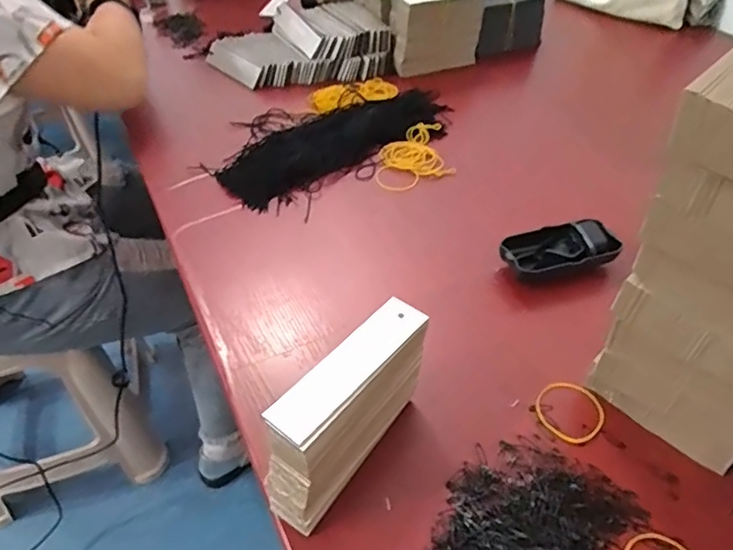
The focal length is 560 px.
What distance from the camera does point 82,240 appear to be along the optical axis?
830 mm

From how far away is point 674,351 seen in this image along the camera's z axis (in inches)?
13.92

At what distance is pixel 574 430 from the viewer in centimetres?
41.8

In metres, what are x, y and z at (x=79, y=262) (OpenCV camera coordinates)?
(-0.422, -0.019, 0.830)

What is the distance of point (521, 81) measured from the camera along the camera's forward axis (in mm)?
878

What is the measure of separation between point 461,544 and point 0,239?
2.380 ft

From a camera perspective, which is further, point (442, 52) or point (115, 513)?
point (115, 513)

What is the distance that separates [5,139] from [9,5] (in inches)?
6.93

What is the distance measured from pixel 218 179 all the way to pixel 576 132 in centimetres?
49.9

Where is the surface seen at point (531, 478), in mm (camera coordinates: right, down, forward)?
(113, 139, 386)

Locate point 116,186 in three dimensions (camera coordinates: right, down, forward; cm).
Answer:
(-43.8, -15.6, 99.0)

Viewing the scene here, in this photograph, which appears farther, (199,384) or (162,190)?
(199,384)

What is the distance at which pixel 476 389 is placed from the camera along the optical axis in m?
0.560

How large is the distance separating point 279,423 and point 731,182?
10.66 inches

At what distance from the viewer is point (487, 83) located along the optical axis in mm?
847

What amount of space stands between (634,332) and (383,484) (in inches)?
7.71

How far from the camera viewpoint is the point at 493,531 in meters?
0.357

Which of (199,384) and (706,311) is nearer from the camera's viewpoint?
(706,311)

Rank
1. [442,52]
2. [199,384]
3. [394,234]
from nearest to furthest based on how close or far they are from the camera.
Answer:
[394,234], [442,52], [199,384]

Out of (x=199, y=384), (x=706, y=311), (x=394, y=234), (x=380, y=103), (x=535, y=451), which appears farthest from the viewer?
(x=199, y=384)

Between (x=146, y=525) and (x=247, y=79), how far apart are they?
0.901 meters

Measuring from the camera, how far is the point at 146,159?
0.660 m

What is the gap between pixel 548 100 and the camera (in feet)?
2.786
